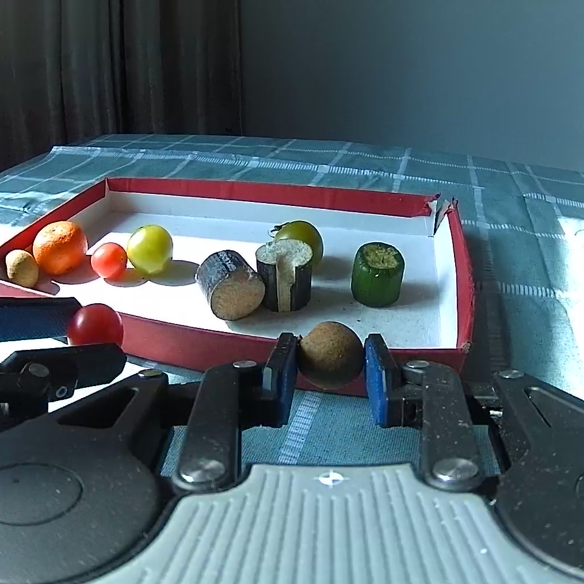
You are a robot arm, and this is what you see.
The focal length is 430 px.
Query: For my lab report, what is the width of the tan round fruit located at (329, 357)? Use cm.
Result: About 2cm
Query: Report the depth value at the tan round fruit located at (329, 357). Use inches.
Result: About 5in
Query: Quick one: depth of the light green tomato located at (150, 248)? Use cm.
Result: About 28cm
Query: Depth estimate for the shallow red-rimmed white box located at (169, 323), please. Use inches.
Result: About 8in
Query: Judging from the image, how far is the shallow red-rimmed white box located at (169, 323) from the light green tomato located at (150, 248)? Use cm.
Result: About 10cm
